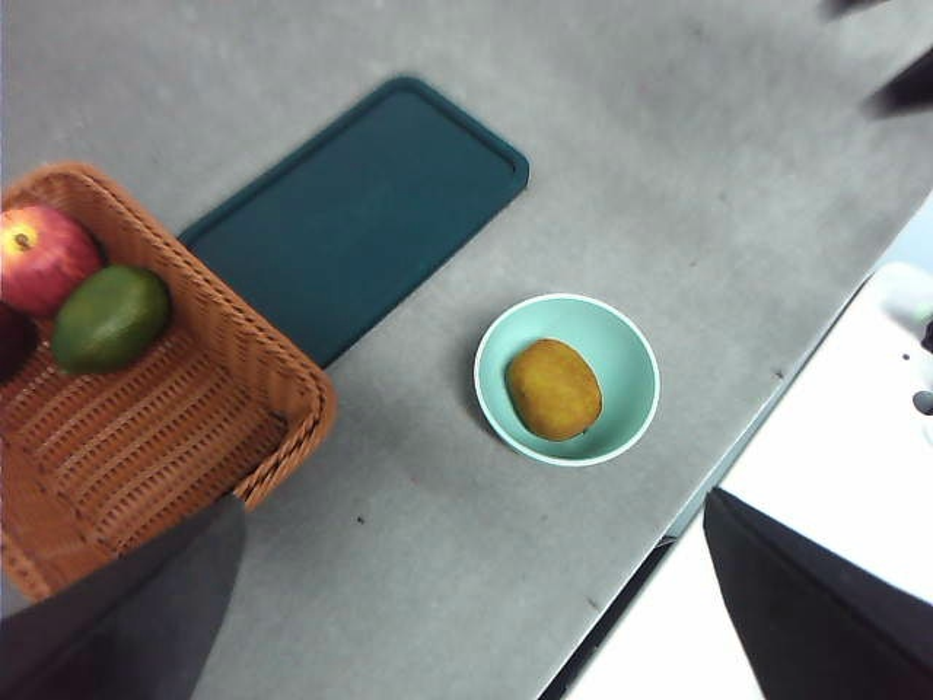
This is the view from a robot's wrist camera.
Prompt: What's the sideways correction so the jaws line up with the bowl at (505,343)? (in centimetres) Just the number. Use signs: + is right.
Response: 1.9

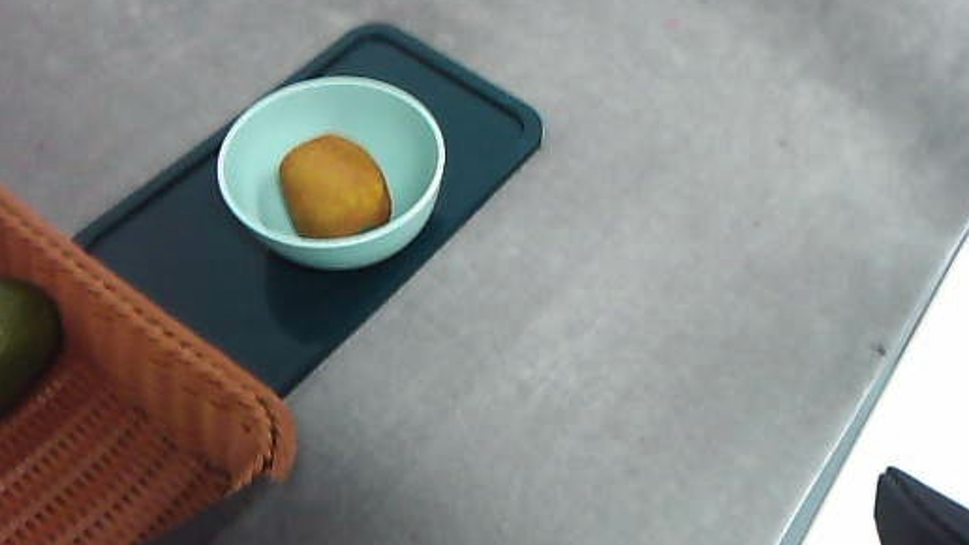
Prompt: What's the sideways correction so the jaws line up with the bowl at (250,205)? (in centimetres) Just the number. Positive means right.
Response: -18.9

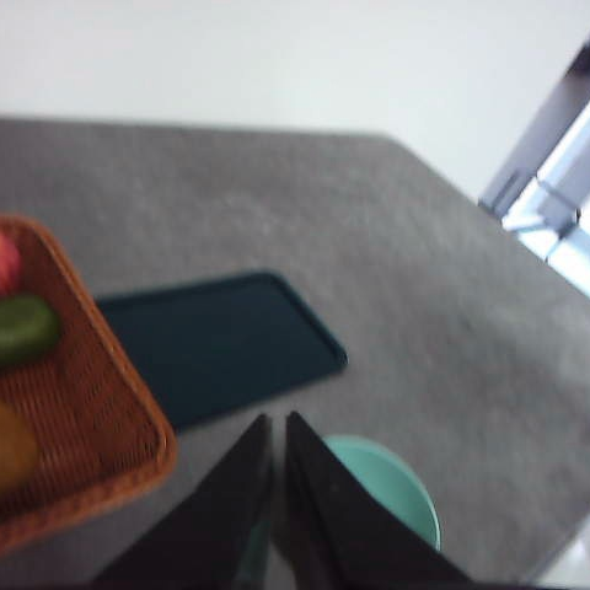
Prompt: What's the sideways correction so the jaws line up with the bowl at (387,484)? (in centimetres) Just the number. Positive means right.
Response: 9.0

